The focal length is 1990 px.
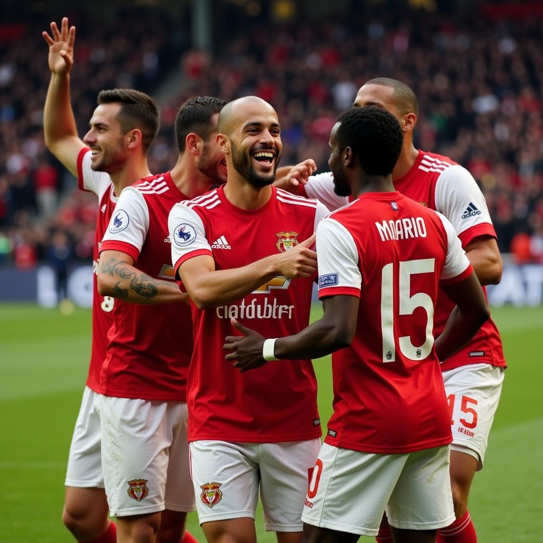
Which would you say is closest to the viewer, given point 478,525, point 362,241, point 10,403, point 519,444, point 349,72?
point 362,241

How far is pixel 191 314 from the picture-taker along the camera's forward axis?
990cm

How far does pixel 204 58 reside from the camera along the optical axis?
2672 inches

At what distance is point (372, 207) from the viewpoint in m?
7.95

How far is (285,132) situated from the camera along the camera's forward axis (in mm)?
57437

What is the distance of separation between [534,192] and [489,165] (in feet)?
13.0

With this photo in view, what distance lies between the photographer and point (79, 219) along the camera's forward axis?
55562 mm

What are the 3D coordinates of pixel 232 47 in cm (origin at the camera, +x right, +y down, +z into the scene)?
(-138, -791, 7006)

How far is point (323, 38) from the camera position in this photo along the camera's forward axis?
66.7 m

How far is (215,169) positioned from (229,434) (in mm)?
1981

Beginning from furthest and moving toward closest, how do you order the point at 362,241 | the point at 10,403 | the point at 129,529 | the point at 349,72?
the point at 349,72
the point at 10,403
the point at 129,529
the point at 362,241

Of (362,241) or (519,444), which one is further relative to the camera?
(519,444)

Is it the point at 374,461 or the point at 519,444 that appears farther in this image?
the point at 519,444

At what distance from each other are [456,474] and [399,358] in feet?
6.80

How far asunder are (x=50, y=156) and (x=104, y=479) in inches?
2101

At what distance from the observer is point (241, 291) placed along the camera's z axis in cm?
826

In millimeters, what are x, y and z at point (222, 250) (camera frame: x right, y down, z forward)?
(-219, -93, 8844)

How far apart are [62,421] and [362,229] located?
14.0m

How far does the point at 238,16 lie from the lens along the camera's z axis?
244 feet

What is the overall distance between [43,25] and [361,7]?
45.4ft

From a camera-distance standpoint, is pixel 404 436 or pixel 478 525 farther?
pixel 478 525

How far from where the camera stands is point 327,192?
1109 cm

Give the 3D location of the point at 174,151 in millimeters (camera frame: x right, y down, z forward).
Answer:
(-2870, -3546, 58875)
